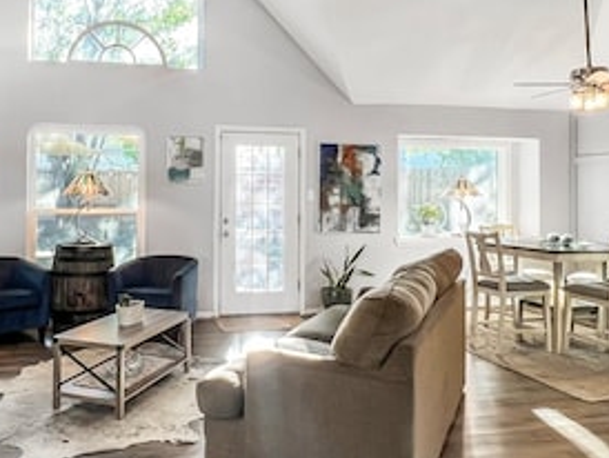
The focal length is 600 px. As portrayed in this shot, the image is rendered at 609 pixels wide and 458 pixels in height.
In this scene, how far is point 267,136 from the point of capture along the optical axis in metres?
6.30

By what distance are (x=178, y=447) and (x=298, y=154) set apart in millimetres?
3946

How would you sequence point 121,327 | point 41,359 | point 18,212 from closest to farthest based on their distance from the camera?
point 121,327 < point 41,359 < point 18,212

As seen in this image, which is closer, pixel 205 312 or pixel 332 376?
pixel 332 376

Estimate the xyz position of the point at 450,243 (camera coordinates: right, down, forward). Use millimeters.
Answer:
(1628, 143, 7280)

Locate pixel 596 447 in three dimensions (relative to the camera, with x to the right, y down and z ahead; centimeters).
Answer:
(146, 111, 337)

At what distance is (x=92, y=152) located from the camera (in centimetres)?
561

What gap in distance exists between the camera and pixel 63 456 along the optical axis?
2831 mm

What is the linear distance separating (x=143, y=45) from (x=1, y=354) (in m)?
3.21

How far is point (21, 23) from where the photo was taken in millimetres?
5232

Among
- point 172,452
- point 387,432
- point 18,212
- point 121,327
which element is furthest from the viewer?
point 18,212

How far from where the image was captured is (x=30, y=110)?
17.4 ft

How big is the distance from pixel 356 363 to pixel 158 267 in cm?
344

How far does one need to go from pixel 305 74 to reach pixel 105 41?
212 centimetres

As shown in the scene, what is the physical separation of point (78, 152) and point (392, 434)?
4.33 metres

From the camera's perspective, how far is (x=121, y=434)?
3.11 m

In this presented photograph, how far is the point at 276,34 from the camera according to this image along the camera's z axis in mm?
6236

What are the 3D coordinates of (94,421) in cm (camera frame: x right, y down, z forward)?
(-119, 106, 327)

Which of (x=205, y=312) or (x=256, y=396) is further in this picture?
(x=205, y=312)

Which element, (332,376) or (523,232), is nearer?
(332,376)

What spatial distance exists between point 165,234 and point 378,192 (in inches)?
96.2

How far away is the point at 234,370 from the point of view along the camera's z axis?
276 centimetres

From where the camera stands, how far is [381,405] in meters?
2.44
